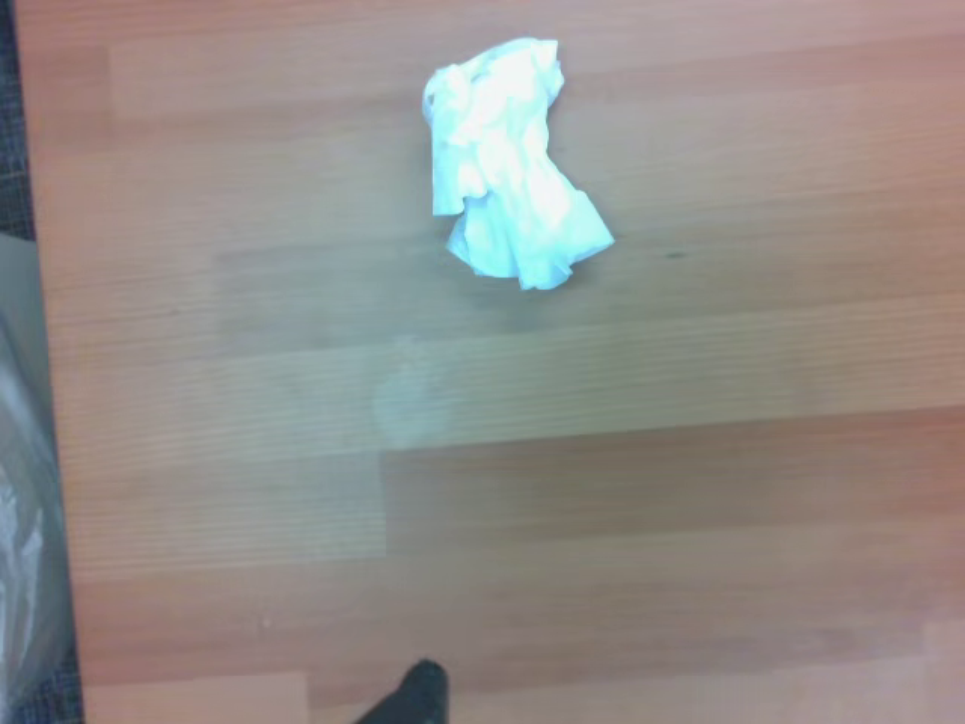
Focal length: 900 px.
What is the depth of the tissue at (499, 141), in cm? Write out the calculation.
Physical span ~ 9.2 cm
Edges: (475, 57), (541, 288)
Span in the image = sqrt((541 - 475)**2 + (288 - 57)**2) = 240 px
Depth = focal length * physical span / span in the image = 900 * 9.2 / 240 = 34.5 cm
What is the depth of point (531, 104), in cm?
34.4
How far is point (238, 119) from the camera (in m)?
0.360
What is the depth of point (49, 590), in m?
0.502
